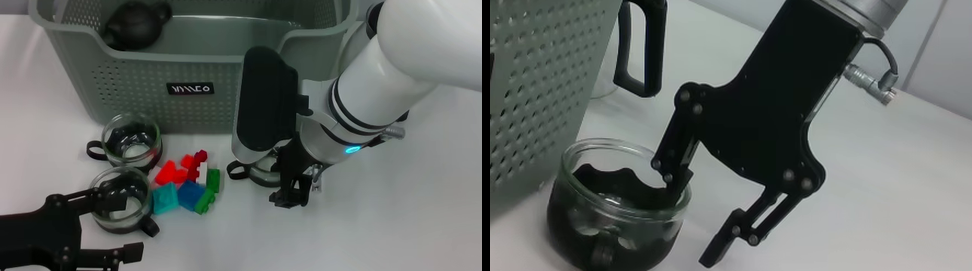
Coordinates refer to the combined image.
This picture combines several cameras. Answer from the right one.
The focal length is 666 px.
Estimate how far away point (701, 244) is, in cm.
41.7
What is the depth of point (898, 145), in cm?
69.5
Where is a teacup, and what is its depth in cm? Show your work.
Location: (617, 211)
Endpoints: (550, 199), (675, 237)
Size in the image = √((675 - 550)² + (237 - 199)²) = 131 px
True size ≈ 7.2 cm
Distance = focal length · true size / size in the image = 666 · 7.2 / 131 = 36.6 cm
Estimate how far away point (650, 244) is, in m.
0.360
